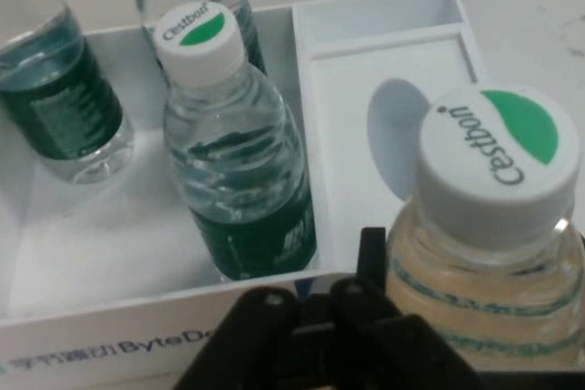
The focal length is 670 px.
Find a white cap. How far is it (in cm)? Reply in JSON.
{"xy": [197, 36], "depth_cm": 24.9}
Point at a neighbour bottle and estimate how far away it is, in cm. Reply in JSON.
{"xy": [489, 307], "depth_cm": 14.7}
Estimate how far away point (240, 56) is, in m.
0.260
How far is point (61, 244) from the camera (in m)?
0.417
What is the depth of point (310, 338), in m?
0.126
